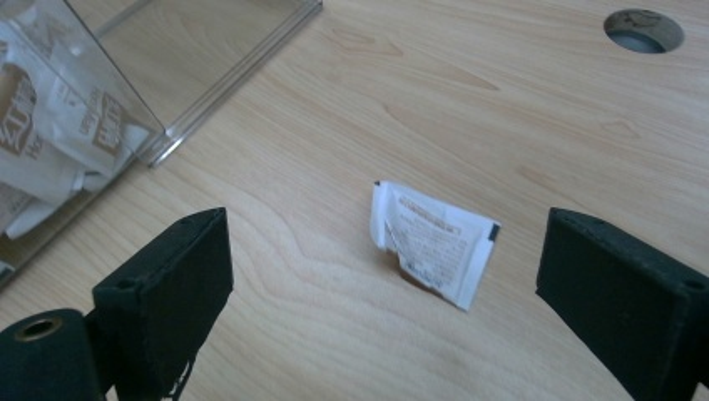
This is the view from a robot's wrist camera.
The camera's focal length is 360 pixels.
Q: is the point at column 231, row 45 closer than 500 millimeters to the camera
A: Yes.
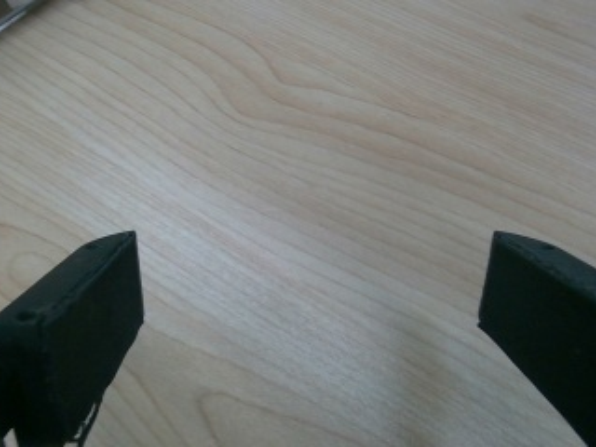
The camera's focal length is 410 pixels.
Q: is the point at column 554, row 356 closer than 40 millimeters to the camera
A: No.
